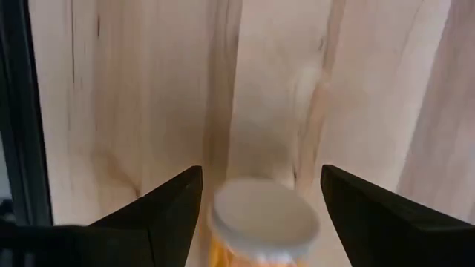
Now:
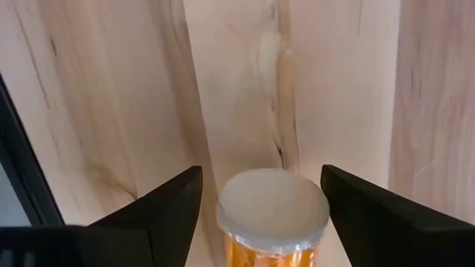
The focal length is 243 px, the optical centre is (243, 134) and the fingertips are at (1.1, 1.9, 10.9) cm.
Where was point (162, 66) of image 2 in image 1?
[203, 70]
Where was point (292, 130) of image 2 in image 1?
[312, 157]
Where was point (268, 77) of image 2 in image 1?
[302, 104]
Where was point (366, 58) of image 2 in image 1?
[393, 107]
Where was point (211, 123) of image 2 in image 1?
[237, 134]
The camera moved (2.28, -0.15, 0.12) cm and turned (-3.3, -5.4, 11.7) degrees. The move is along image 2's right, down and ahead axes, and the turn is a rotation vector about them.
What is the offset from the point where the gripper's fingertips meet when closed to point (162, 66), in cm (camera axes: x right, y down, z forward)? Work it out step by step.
Match in image 1: (203, 70)
Lens distortion: small
Corrected for the turn = (203, 70) rotated by (3.3, 5.4, -11.7) degrees = (212, 63)
Parallax in x = 212 - 162 = 50 px
Pixels from centre = 212 - 243 = -31 px
Depth = (focal length * move right - pixels from centre * move ahead) / parallax = (243 * 2.28 - (-31) * 0.12) / 50 = (554.04 - (-3.72)) / 50 = 557.76 / 50 = 11.2 cm
Right of the camera = (x - centre x) * depth / focal length = (162 - 243) * 11.2 / 243 = -3.7 cm
Down from the camera = (y - centre y) * depth / focal length = (66 - 134) * 11.2 / 243 = -3.1 cm
From the fingertips = (right, down, depth) - fingertips = (-3.7, -3.1, 11.2) - (1.1, 1.9, 10.9) = (-4.8, -5.0, 0.3) cm
If I closed now, would that point be between the fingertips? no
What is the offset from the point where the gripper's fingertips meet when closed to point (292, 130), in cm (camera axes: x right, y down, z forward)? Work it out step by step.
Match in image 1: (312, 157)
Lens distortion: small
Corrected for the turn = (312, 157) rotated by (3.3, 5.4, -11.7) degrees = (339, 126)
Parallax in x = 339 - 292 = 47 px
Pixels from centre = 339 - 243 = 96 px
Depth = (focal length * move right - pixels from centre * move ahead) / parallax = (243 * 2.28 - 96 * 0.12) / 47 = (554.04 - 11.52) / 47 = 542.52 / 47 = 11.5 cm
Right of the camera = (x - centre x) * depth / focal length = (292 - 243) * 11.5 / 243 = 2.3 cm
Down from the camera = (y - centre y) * depth / focal length = (130 - 134) * 11.5 / 243 = -0.2 cm
From the fingertips = (right, down, depth) - fingertips = (2.3, -0.2, 11.5) - (1.1, 1.9, 10.9) = (1.2, -2.1, 0.6) cm
If I closed now, would that point be between the fingertips? maybe
